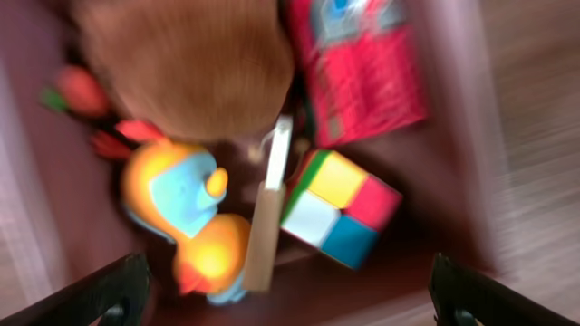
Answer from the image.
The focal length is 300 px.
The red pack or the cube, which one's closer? The red pack
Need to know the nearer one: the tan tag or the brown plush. The brown plush
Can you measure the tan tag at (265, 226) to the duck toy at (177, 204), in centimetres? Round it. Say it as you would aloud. Five centimetres
